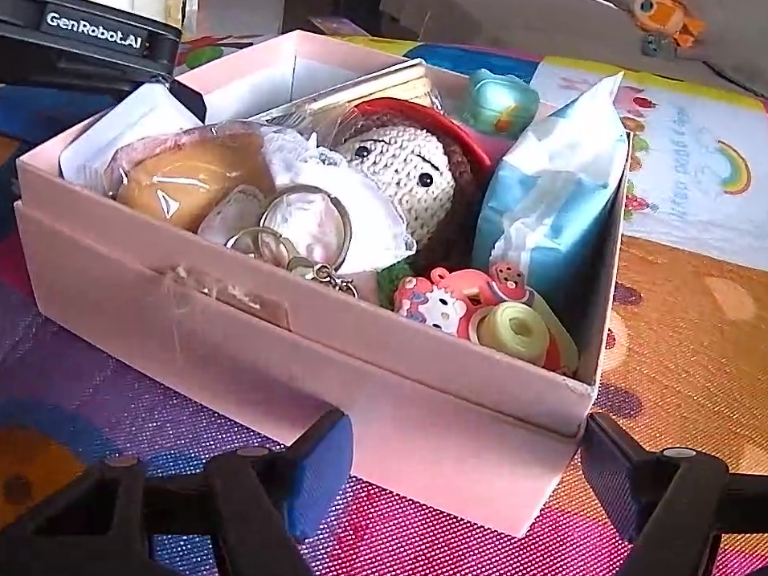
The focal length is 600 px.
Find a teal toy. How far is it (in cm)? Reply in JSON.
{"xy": [500, 101], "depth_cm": 25.9}
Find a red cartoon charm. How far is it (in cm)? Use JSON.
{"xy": [447, 298], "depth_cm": 16.4}
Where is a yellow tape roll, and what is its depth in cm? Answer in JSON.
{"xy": [516, 324], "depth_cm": 16.6}
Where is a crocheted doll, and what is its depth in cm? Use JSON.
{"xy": [404, 173], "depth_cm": 21.1}
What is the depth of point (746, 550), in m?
0.176
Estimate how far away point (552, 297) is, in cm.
19.5
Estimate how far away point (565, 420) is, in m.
0.139
